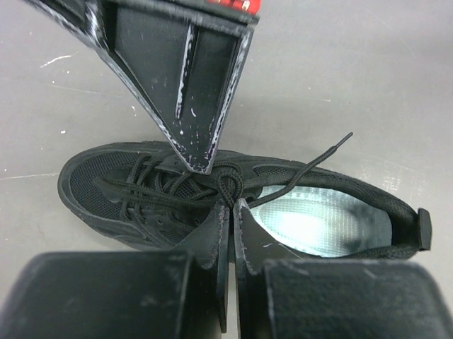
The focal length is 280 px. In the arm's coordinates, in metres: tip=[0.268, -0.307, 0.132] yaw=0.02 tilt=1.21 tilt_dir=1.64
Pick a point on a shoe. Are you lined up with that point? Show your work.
Shoe: at (132, 191)
Where the gripper would land if it went straight down: (250, 231)
Error right in the image ≈ -0.076 m
Error up in the image ≈ 0.020 m
Image right, in the arm's axes = (cos(yaw), sin(yaw)) = (cos(0.02), sin(0.02)) = (1.000, 0.020)
Image up, in the arm's axes = (-sin(yaw), cos(yaw)) = (-0.020, 1.000)
Move = error right · image right + error up · image up = -0.076 · (1.000, 0.020) + 0.020 · (-0.020, 1.000) = (-0.076, 0.018) m
Target = tip + move = (0.268, -0.307) + (-0.076, 0.018) = (0.192, -0.289) m
Length of the move = √((-0.076)² + 0.018²) = 0.078 m
Lined up (within 0.02 m)? 0.078 ≥ 0.02, so no
